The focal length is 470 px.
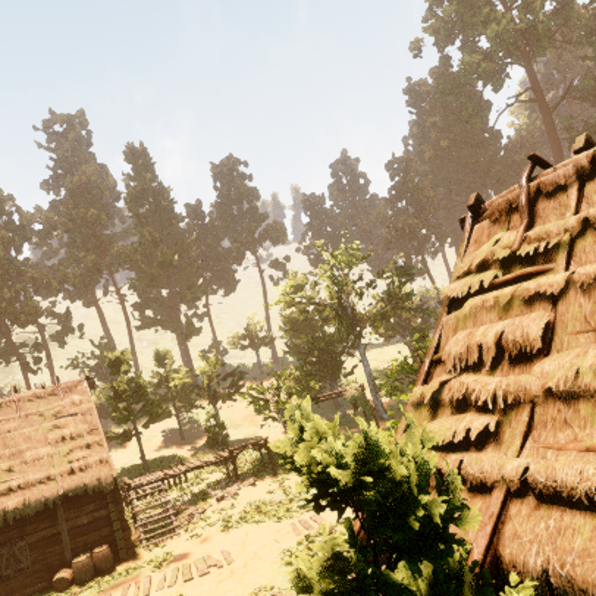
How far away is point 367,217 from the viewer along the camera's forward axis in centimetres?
6913

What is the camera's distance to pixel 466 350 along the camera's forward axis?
285 inches

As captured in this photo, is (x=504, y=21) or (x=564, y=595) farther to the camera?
(x=504, y=21)

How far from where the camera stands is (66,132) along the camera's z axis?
6491 cm

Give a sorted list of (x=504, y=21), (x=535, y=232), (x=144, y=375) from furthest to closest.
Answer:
(x=144, y=375) > (x=504, y=21) > (x=535, y=232)

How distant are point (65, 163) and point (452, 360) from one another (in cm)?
6832

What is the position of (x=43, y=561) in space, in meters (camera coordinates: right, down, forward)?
(-9.85, 10.17, 17.00)

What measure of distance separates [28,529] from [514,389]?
18686 millimetres

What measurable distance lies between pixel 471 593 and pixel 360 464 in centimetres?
185

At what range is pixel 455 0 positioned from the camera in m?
57.2

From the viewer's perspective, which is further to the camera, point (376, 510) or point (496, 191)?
point (496, 191)

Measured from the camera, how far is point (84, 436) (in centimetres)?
1978

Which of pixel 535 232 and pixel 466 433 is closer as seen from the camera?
pixel 466 433

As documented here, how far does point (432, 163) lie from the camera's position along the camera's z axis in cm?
6720

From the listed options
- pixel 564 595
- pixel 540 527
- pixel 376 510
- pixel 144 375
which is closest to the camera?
pixel 376 510

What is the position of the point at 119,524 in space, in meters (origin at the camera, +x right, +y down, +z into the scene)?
(-7.30, 9.23, 18.28)

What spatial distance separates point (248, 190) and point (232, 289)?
1377 cm

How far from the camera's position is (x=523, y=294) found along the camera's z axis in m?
6.94

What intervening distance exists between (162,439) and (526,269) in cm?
4274

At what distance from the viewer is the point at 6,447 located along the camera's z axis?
18.7m

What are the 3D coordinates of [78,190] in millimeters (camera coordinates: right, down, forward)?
(-28918, -14127, 59030)

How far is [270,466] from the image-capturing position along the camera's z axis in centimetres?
2657

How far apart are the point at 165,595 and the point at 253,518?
16.8 feet
